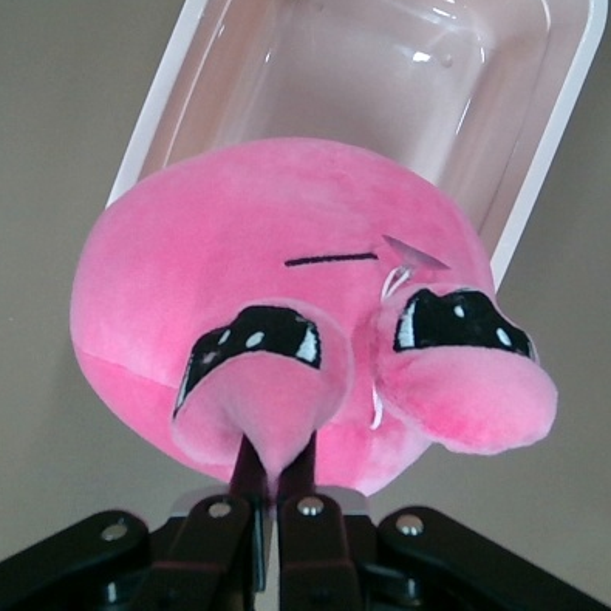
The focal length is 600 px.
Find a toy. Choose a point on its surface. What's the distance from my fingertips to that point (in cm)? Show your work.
Where the fingertips would meet: pixel (280, 460), depth: about 16.4 cm
Toy: pixel (276, 293), depth: about 19.9 cm
Forward = object depth - fingertip depth = 19.9 - 16.4 = 3.5 cm
Right of the fingertips: about -0.4 cm
Down from the fingertips: about -4.3 cm
Distance = sqrt(forward^2 + right^2 + down^2) = sqrt(3.5^2 + (-0.4)^2 + (-4.3)^2) = 5.6 cm
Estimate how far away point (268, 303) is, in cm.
18.0
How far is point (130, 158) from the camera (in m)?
0.349
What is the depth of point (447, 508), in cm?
50.8
